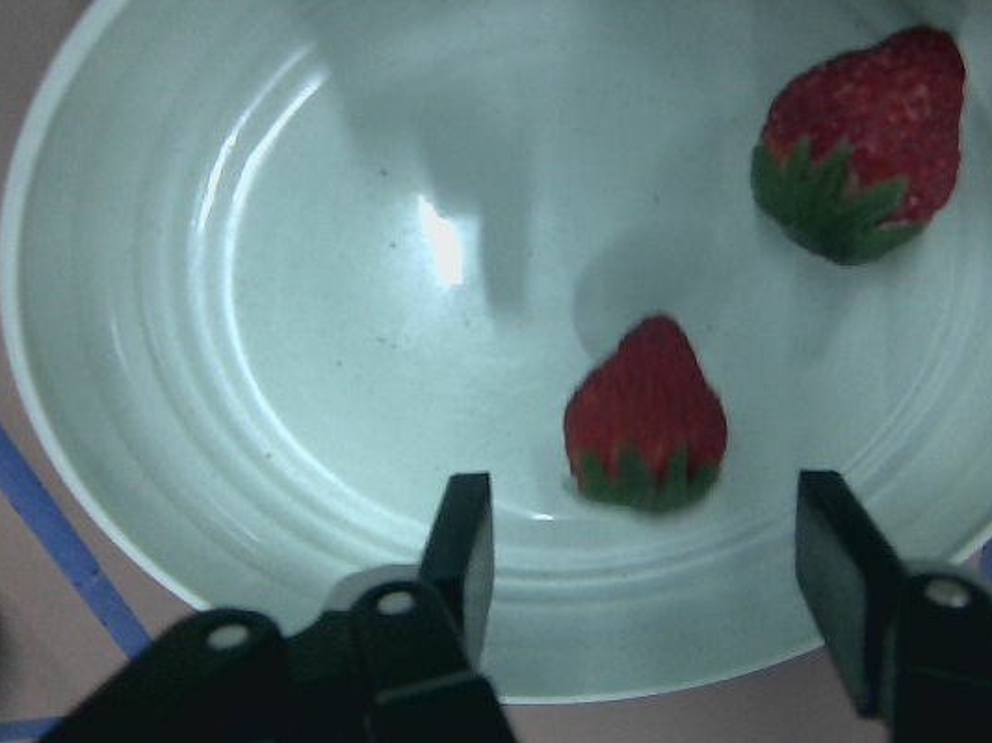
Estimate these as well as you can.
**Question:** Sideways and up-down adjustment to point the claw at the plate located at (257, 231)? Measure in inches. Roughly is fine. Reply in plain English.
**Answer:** The offset is 3 inches left and 2 inches up.

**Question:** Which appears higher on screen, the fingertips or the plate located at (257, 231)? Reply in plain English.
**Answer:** The plate located at (257, 231) is higher in the image.

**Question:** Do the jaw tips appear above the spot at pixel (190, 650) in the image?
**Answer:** Yes.

